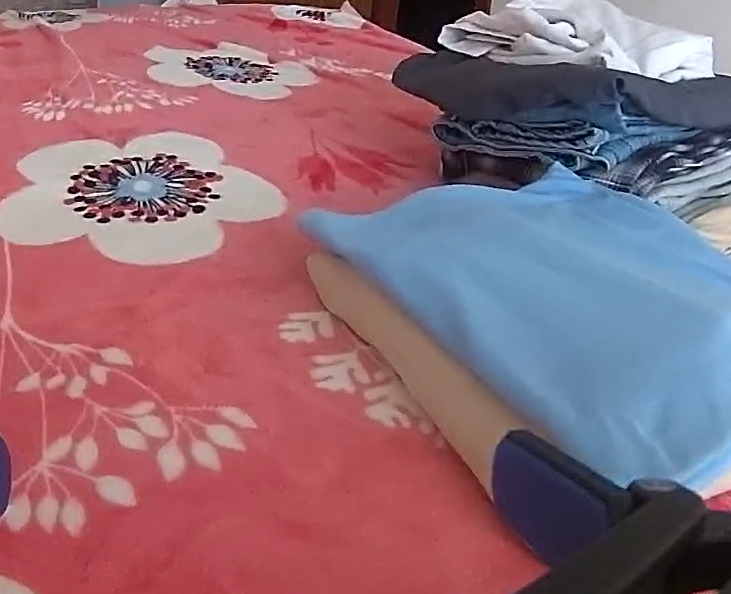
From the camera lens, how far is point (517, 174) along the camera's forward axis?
23.83 inches

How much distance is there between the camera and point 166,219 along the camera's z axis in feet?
1.847

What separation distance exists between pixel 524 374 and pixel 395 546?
0.093 m

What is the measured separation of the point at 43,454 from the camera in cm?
31.9

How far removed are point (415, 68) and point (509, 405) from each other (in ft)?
1.319

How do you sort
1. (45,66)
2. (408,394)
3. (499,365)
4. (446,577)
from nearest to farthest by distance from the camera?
(446,577) → (499,365) → (408,394) → (45,66)

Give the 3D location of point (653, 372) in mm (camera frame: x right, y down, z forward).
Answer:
(132, 34, 324)

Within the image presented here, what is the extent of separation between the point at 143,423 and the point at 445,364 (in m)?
0.150

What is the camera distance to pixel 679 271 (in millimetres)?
410

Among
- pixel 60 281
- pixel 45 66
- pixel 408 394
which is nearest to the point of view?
pixel 408 394

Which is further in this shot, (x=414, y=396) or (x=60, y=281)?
(x=60, y=281)

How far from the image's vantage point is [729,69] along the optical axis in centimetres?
145.4

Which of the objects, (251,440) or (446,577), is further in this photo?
(251,440)

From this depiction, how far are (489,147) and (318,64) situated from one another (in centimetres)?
49.2

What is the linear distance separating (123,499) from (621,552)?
266 mm

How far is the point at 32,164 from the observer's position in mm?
615

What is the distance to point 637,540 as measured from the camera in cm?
8.5

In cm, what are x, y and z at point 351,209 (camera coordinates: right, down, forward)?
(-1.1, -7.2, 61.9)

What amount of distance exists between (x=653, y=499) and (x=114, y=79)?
0.880m

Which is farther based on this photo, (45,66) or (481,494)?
(45,66)

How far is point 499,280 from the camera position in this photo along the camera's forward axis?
390 mm

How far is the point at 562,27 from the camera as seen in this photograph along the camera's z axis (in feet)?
1.862

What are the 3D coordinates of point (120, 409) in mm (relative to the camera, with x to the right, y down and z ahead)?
(-119, 56, 355)
